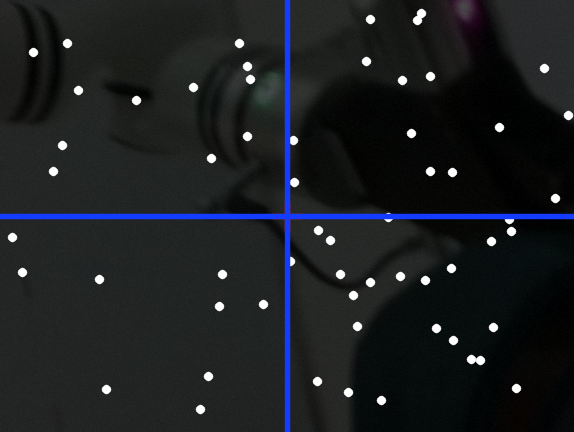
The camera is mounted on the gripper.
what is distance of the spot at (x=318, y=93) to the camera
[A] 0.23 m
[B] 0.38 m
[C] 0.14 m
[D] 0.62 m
B
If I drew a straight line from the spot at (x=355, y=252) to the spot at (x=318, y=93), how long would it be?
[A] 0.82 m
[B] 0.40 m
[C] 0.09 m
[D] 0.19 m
A
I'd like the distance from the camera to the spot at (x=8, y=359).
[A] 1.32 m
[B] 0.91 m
A
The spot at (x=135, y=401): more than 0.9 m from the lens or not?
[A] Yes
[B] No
A
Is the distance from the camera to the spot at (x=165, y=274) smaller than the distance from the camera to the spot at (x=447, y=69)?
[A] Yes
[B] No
B
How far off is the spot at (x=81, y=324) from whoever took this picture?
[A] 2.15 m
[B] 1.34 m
B
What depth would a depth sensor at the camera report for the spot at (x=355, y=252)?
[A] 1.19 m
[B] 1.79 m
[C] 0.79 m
A
